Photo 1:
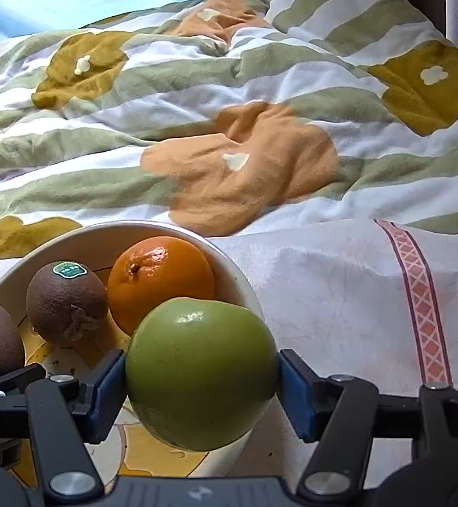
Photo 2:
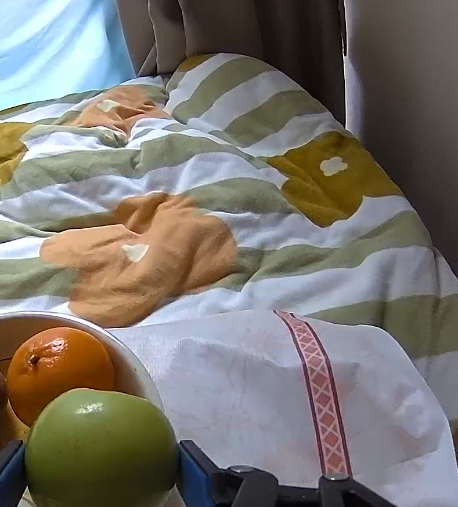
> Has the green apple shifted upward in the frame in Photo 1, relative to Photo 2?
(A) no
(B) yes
(B) yes
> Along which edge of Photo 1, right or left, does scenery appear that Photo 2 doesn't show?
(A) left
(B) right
(A) left
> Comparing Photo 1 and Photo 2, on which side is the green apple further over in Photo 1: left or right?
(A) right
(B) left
(A) right
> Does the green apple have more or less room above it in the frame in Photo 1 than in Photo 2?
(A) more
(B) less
(B) less
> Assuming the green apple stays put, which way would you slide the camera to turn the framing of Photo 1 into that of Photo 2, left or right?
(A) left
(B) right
(B) right
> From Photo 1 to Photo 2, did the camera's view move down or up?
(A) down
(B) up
(B) up
